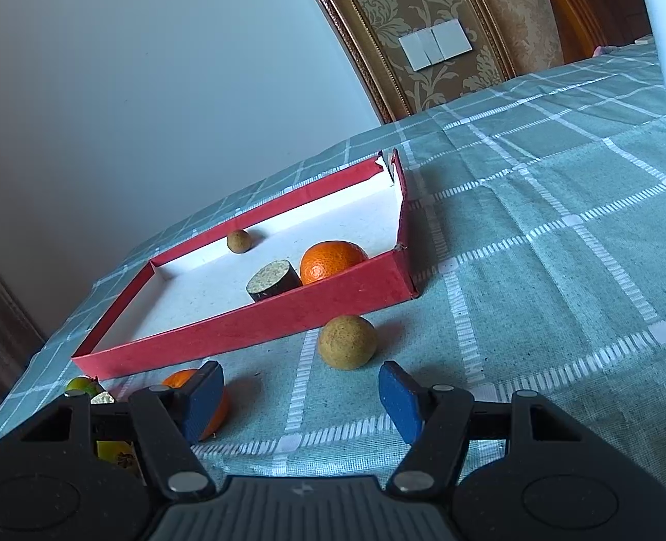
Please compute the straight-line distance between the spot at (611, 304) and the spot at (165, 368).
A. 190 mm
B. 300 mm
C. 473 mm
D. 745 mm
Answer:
B
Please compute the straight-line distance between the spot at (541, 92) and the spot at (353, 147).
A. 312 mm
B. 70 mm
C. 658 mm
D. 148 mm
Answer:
A
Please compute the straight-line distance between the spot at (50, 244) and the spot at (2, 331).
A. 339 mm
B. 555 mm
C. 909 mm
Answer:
A
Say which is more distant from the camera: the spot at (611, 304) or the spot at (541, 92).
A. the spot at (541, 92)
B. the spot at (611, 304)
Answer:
A
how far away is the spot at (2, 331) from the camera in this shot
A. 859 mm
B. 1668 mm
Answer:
A
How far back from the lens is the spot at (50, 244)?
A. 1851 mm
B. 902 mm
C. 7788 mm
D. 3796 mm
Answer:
B
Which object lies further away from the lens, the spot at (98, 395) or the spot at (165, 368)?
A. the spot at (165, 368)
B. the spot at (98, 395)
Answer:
A
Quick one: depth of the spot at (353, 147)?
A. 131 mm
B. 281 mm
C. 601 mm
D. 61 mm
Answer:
C
